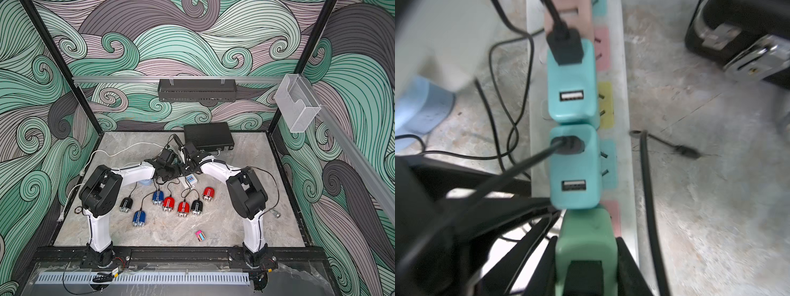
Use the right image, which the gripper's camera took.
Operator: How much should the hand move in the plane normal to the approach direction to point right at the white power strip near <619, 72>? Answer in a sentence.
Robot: Lining the jaws up with the white power strip near <619, 72> requires a translation of 2.6 cm right and 7.2 cm up.
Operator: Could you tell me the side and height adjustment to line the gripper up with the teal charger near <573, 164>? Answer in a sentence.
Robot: The in-plane displacement between the gripper axis and the teal charger near <573, 164> amounts to 0.6 cm left and 3.9 cm up.
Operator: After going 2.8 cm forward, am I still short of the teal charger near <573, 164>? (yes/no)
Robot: No.
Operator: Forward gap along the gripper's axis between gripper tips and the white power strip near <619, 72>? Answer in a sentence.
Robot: The remaining forward travel before the fingers are even with the white power strip near <619, 72> is 8.5 cm.
